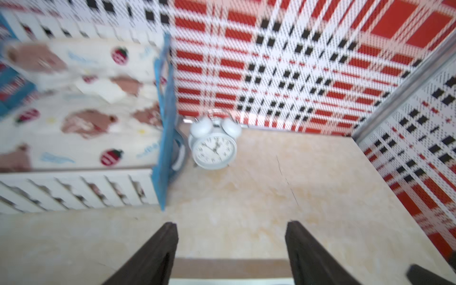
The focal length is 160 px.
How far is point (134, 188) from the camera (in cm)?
27.3
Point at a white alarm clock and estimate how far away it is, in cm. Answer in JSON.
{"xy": [216, 132], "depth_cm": 33.5}
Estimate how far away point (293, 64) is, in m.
0.46
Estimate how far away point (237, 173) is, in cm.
42.0
